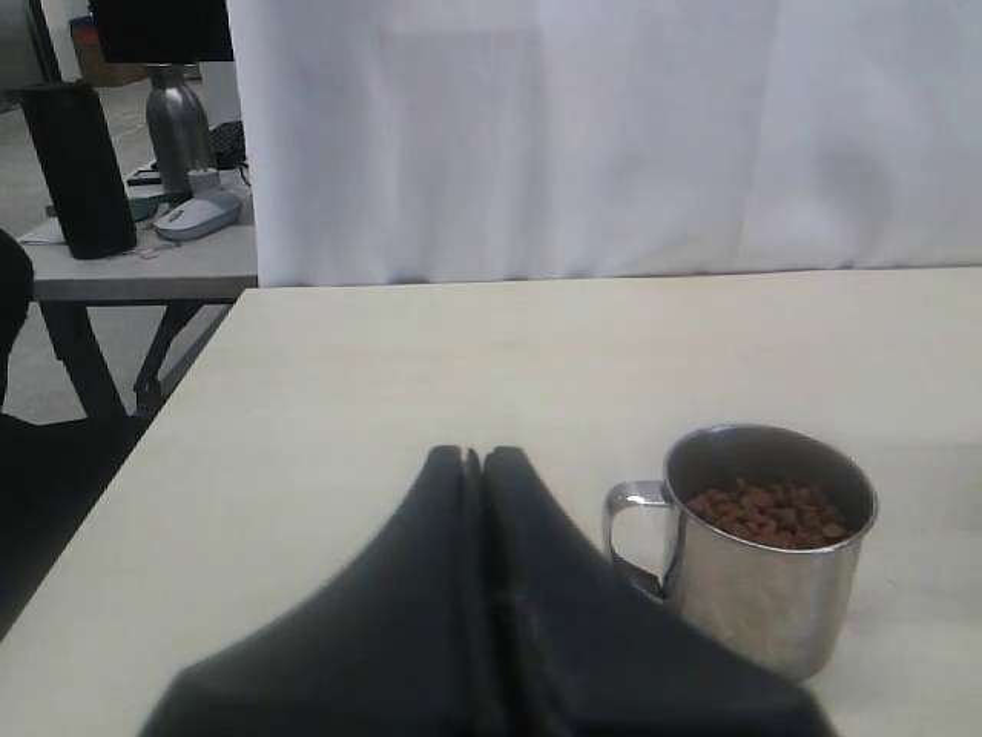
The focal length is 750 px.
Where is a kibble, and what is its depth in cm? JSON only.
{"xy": [778, 515], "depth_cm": 32.2}
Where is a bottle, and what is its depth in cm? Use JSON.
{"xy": [175, 111], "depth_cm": 89.8}
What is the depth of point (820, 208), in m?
0.65
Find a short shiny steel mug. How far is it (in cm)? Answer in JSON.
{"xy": [769, 602], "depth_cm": 29.1}
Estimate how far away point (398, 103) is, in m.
0.60
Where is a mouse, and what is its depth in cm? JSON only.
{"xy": [209, 211], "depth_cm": 82.7}
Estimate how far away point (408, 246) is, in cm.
66.7
